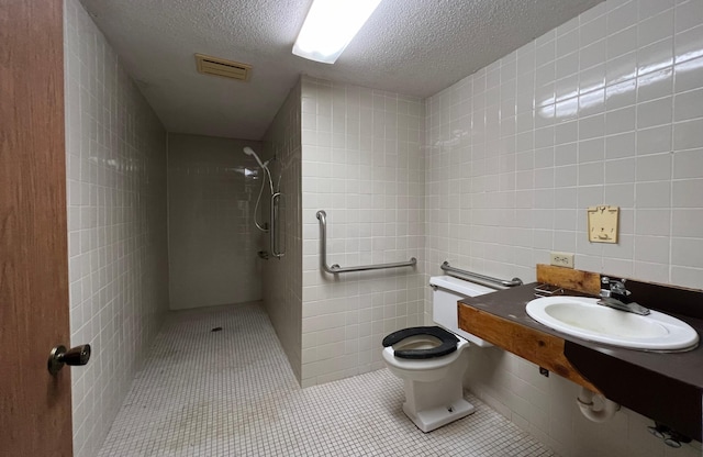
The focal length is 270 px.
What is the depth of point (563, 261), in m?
1.356
